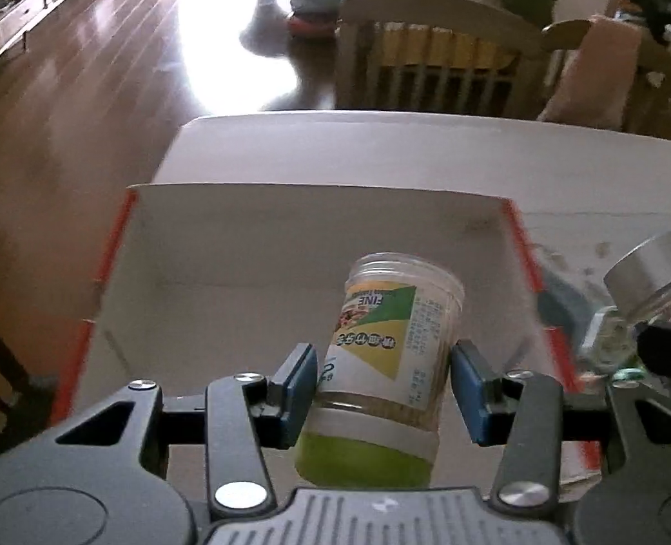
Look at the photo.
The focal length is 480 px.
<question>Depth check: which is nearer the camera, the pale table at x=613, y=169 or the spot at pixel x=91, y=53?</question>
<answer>the pale table at x=613, y=169</answer>
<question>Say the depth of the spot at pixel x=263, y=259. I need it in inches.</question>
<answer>Estimated at 15.0 in.</answer>
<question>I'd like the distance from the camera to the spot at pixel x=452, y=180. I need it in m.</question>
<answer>Around 0.520 m.</answer>
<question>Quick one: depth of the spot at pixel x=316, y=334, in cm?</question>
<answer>I'd estimate 38.1 cm.</answer>
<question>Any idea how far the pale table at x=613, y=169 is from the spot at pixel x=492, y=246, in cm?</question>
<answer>~34.8 cm</answer>
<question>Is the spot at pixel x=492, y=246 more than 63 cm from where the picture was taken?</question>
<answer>no</answer>
